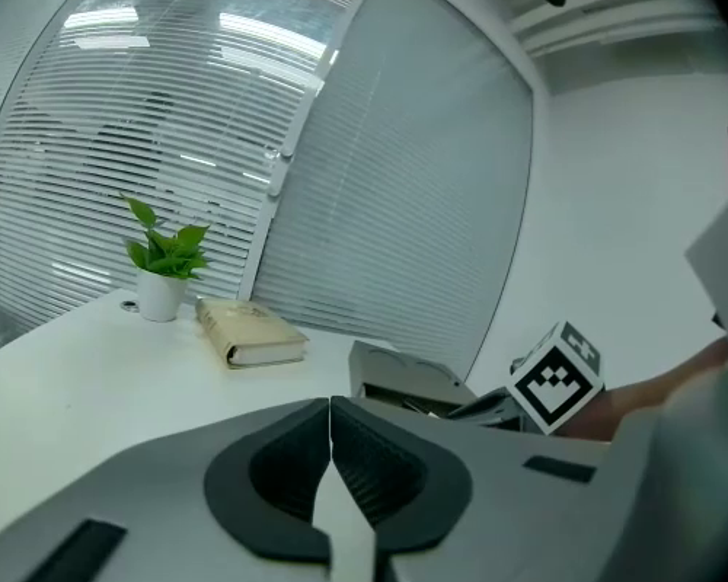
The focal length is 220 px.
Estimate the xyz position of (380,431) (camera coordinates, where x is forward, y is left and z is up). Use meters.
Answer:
(0.073, -0.007, -0.052)

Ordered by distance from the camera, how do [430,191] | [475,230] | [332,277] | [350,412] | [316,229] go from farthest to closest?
[475,230]
[430,191]
[332,277]
[316,229]
[350,412]

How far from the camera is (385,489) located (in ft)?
0.22

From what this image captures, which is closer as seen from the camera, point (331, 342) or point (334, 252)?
point (331, 342)

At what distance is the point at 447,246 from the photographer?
79.6cm

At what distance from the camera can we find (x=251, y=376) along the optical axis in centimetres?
28.8

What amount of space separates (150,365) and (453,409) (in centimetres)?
46.8

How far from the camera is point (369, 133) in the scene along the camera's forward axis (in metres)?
0.57

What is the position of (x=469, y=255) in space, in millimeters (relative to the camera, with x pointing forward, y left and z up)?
(863, -429, 145)

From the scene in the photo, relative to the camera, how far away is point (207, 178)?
1.335ft

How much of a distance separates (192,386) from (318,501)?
7.89 inches

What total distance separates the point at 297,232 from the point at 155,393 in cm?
47.0

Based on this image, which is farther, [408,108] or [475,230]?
[475,230]

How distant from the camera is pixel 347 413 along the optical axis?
89 mm

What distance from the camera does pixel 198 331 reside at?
344mm

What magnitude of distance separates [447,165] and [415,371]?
2.329ft

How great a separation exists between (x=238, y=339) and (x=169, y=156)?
481 mm

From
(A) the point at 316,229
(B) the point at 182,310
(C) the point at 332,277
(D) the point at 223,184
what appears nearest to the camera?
(B) the point at 182,310

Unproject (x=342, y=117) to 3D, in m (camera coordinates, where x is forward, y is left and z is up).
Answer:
(0.527, 0.045, 0.491)

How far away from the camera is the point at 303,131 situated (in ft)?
1.61

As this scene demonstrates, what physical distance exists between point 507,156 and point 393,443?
126.3 centimetres

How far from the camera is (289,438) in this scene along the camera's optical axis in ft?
0.22

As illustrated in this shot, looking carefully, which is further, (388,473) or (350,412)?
(350,412)
